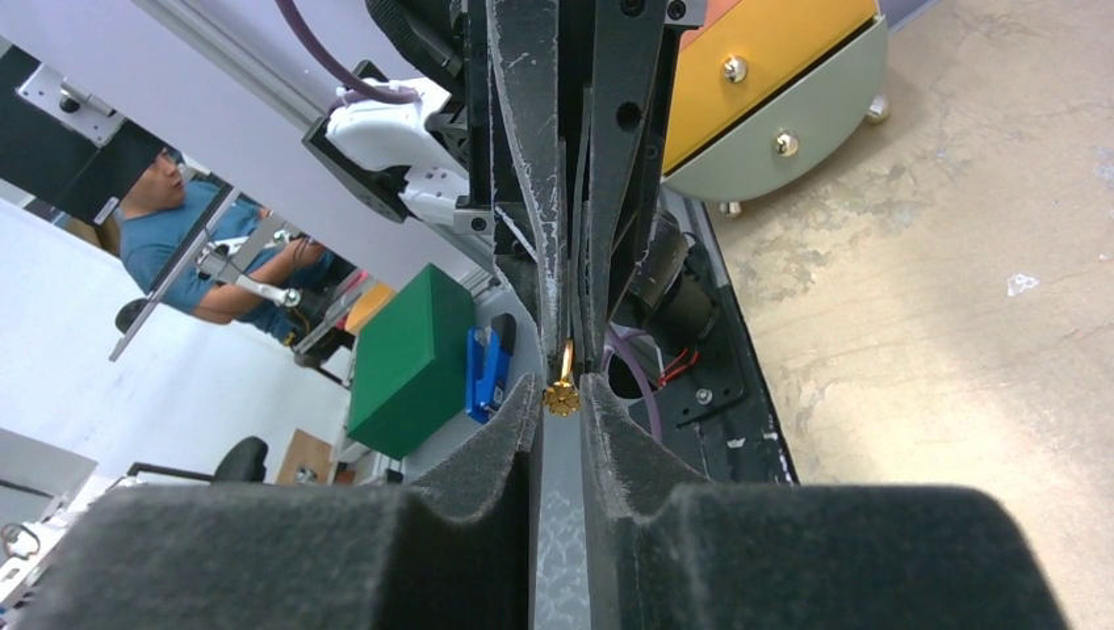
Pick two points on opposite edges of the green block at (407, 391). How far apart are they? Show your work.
Actual span ≈ 27.3 cm
Endpoints: (399, 459), (422, 271)
Apparent span = √((422 − 399)² + (459 − 271)²) = 189 px
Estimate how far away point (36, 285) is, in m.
2.072
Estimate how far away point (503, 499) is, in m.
0.069
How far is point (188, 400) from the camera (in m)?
2.268
